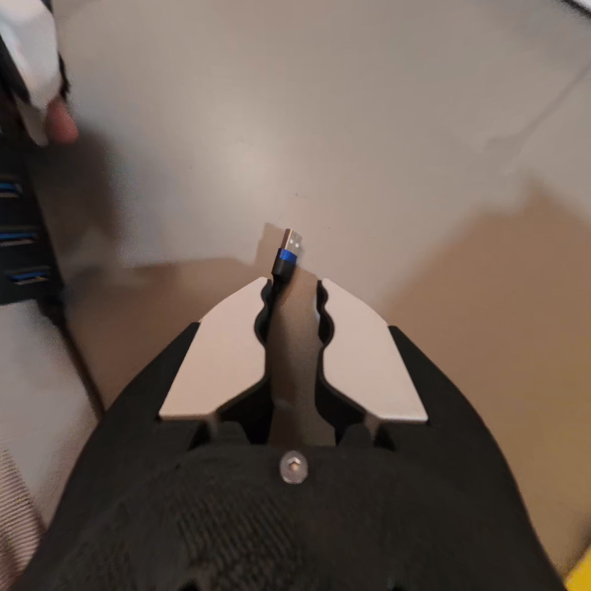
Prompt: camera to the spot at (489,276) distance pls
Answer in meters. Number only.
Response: 0.147

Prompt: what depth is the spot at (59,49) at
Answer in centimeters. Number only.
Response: 19.6

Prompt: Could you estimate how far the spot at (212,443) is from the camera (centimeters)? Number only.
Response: 6.3

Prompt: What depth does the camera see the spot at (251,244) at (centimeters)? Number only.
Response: 15.6

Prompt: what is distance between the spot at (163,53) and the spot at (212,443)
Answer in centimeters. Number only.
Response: 27.2

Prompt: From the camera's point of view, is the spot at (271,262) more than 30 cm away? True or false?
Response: False

